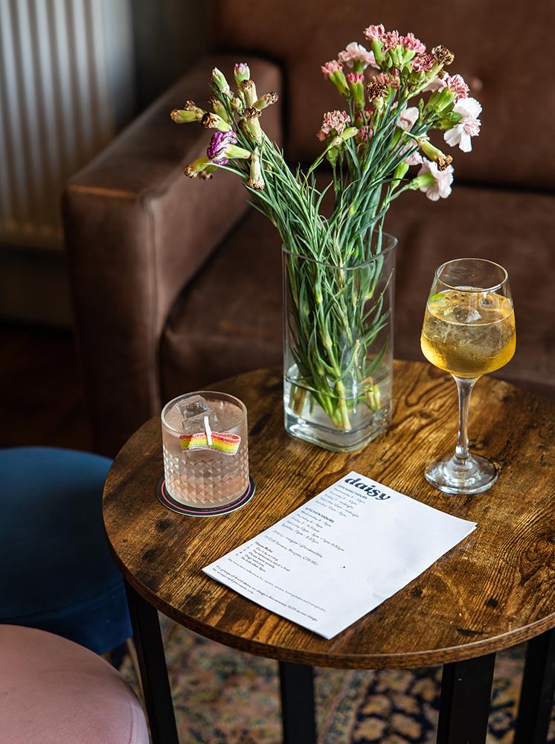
Tell me the width of the clear glass vase @ column 339, row 347 in the real world. A rough figure will do. Reply in plain English.
roughly 0.1 m
In three-dimensional space, how far apart are the flower bouquet @ column 353, row 222 and the glass coaster @ column 202, row 510? A rough figure will do. Reply in plain English.
Around 0.3 m, point to point.
Report the depth value at the rocks glass @ column 206, row 449. A rough figure will do. Reply in plain English.
Roughly 1.3 m from the viewpoint.
Which is of larger size, the glass coaster @ column 202, row 510 or the clear glass vase @ column 339, row 347? Reply in plain English.
The clear glass vase wins.
